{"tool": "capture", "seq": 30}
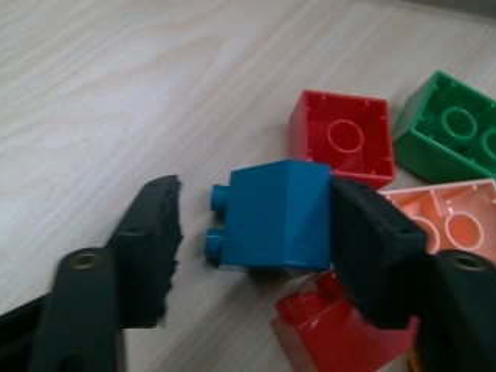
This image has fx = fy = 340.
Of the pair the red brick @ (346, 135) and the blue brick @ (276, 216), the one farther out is the red brick.
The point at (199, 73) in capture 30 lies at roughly 6 in from the camera.
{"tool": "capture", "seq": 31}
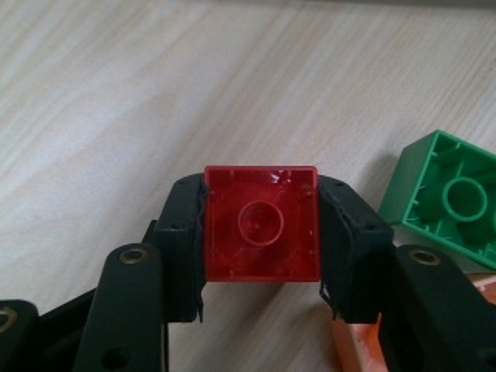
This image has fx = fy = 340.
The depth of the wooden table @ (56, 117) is 5 in.
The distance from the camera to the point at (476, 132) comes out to 5 in.
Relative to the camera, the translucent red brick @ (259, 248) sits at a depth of 3 in.
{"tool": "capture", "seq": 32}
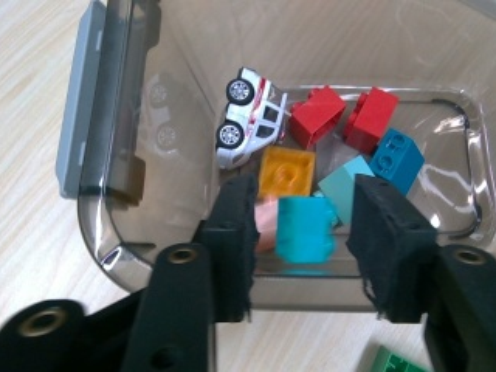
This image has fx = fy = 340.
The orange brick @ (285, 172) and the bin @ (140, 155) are 4 in apart.
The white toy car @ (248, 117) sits 8 in from the camera.
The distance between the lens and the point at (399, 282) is 3 in.
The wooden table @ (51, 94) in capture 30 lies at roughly 5 in from the camera.
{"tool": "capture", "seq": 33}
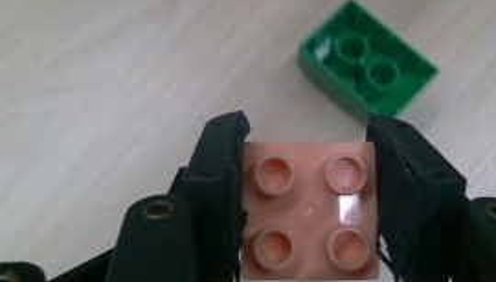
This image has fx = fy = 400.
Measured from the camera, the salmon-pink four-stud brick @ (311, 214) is 4 in away.
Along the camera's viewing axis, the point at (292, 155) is 4 in out.
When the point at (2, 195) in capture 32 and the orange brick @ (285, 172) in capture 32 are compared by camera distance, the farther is the point at (2, 195) in capture 32.
